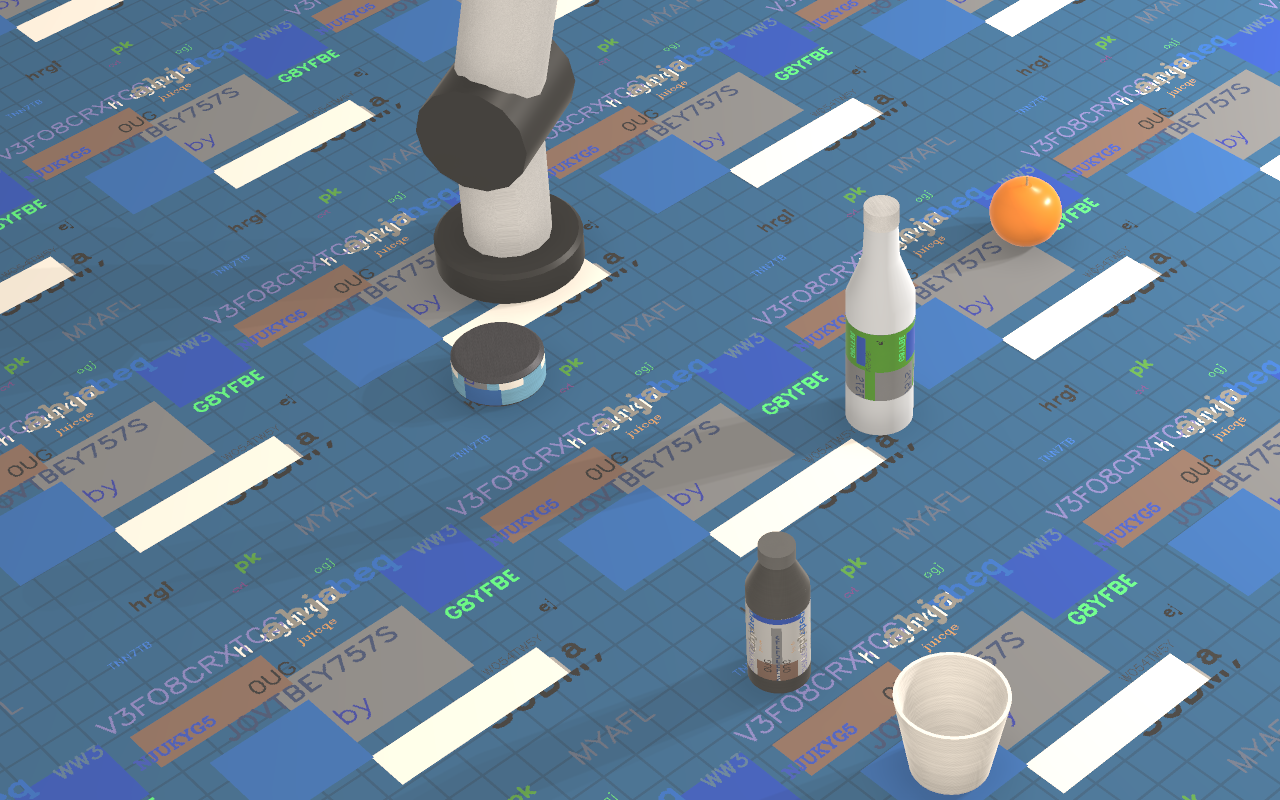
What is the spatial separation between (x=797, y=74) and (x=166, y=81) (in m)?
0.654

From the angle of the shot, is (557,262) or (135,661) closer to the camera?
(135,661)

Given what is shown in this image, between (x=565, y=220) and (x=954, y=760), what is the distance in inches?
30.33

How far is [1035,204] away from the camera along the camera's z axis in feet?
8.922

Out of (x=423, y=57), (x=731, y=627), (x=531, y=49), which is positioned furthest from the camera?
(x=423, y=57)

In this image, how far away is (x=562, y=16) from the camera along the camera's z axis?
309.0cm

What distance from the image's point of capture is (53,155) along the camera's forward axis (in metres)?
2.943

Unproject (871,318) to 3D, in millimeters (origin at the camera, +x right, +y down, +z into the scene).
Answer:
(197, -69, 2486)

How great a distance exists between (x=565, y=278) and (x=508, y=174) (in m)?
0.147

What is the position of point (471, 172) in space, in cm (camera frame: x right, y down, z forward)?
(-15.3, -20.6, 264.8)

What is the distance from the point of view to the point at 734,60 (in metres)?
3.014

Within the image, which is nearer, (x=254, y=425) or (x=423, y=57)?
(x=254, y=425)

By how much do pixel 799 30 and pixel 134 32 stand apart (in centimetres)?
70.5

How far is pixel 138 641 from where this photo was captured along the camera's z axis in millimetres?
2422

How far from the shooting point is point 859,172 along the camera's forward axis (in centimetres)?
286.1

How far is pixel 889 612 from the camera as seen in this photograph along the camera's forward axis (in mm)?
2408

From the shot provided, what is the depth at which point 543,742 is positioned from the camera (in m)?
2.317
